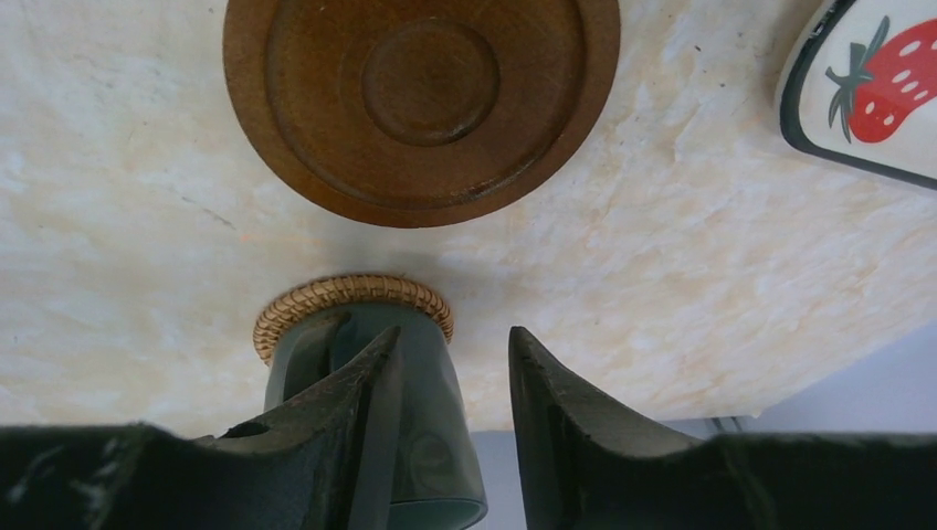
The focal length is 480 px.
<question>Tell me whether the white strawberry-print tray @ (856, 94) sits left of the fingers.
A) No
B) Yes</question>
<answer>A)</answer>
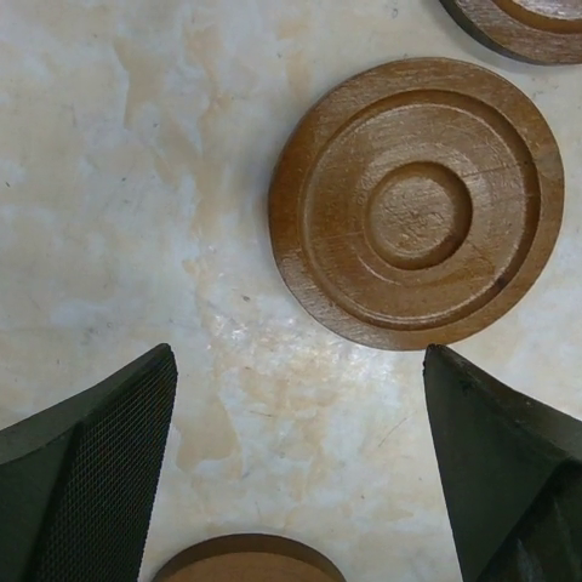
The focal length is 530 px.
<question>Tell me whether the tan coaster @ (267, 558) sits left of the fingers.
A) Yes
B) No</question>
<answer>A)</answer>
